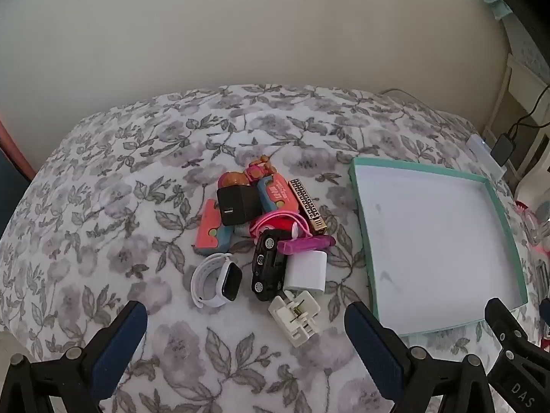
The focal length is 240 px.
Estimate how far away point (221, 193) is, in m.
0.26
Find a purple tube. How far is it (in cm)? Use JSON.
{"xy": [306, 245], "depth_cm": 23.0}
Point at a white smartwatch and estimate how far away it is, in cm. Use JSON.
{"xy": [217, 285], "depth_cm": 23.1}
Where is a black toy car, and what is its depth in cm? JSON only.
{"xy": [268, 266], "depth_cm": 22.9}
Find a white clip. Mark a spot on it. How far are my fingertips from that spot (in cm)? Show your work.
Where the fingertips would meet: at (243, 297), depth ≈ 13.1 cm
White clip: at (297, 314), depth ≈ 19.6 cm
Forward = object depth - fingertip depth = 19.6 - 13.1 = 6.5 cm
Right of the fingertips ≈ 4.7 cm
Down from the fingertips ≈ 3.4 cm
Total distance = sqrt(forward^2 + right^2 + down^2) = sqrt(6.5^2 + 4.7^2 + 3.4^2) = 8.7 cm
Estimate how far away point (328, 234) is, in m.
0.28
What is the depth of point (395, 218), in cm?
26.5
